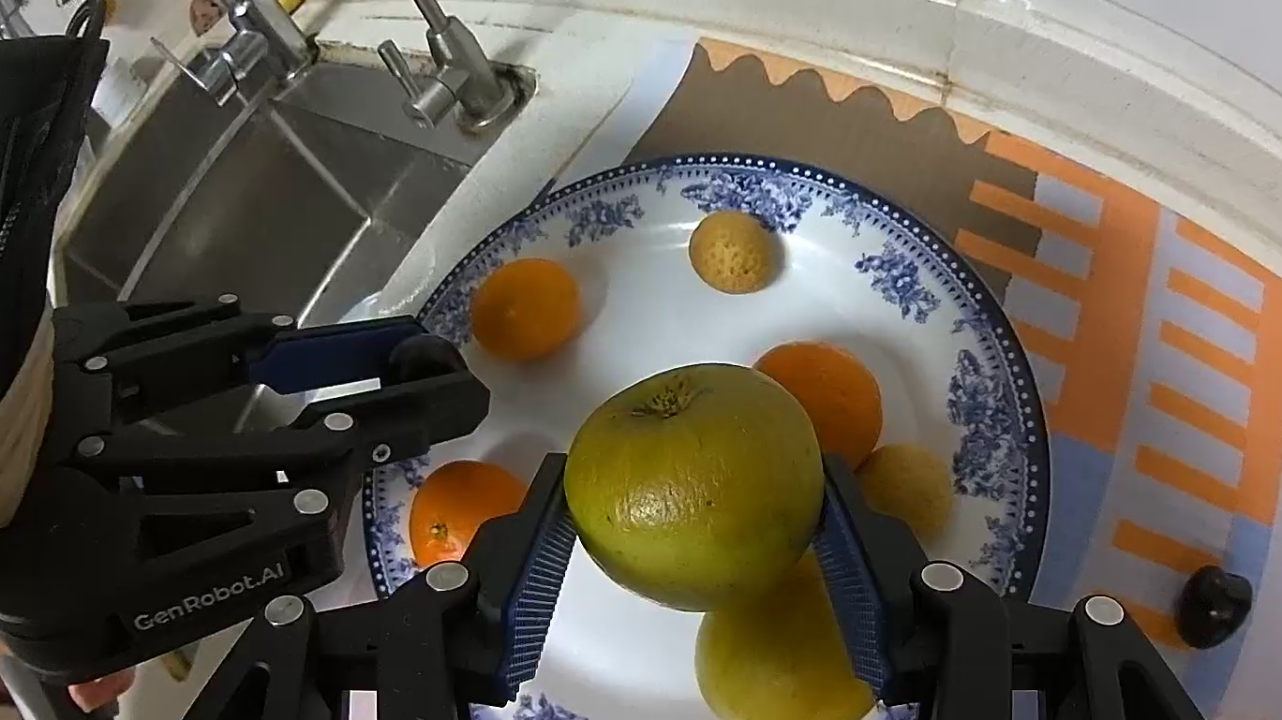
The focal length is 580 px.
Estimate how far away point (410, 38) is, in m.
0.328
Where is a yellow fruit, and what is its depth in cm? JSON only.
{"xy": [779, 669], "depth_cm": 10.3}
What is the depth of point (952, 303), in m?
0.165
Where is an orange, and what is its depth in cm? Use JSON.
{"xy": [826, 398], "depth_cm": 13.9}
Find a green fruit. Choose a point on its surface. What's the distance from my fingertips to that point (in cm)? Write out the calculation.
Where the fingertips would meet: pixel (697, 471), depth: about 12.9 cm
Green fruit: pixel (694, 487), depth: about 9.3 cm
Forward = object depth - fingertip depth = 9.3 - 12.9 = -3.6 cm
Right of the fingertips: about -0.1 cm
Down from the fingertips: about -0.7 cm
Total distance = sqrt(forward^2 + right^2 + down^2) = sqrt((-3.6)^2 + (-0.1)^2 + (-0.7)^2) = 3.7 cm
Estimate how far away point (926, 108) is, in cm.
20.7
